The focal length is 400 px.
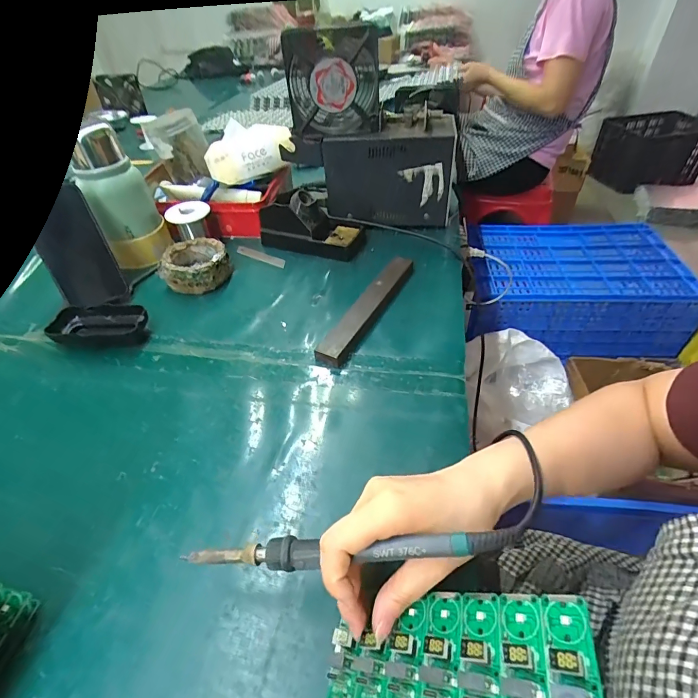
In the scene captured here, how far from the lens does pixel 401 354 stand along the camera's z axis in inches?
17.20

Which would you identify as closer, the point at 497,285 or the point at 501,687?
the point at 501,687

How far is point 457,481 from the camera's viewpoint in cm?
26.6

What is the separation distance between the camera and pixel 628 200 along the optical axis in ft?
7.31

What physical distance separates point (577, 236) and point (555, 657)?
1.29 meters

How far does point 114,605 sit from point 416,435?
262mm

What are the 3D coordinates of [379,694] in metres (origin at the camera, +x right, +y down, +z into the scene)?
(0.017, 0.191, 0.220)

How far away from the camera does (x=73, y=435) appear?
1.247ft

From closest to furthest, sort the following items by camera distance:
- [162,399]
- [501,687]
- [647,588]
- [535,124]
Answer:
[501,687] < [647,588] < [162,399] < [535,124]

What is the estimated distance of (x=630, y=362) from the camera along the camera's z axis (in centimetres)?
100.4

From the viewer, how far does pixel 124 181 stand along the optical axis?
1.739 ft

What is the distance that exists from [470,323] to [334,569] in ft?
3.01

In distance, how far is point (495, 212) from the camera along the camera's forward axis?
1417mm

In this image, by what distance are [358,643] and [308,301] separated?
37.0 centimetres

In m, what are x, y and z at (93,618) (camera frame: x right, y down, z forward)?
(-0.176, 0.186, 0.274)

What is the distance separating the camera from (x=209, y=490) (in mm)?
337

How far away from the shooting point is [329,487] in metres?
0.34

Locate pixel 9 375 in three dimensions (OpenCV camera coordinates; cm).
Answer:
(-37.6, 2.9, 43.9)

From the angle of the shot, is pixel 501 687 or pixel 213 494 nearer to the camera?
pixel 501 687

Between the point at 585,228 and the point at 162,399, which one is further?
the point at 585,228

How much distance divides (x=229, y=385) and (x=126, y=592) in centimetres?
19.5

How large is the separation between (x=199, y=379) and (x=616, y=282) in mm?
1082

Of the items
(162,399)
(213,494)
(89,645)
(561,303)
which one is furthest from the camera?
(561,303)
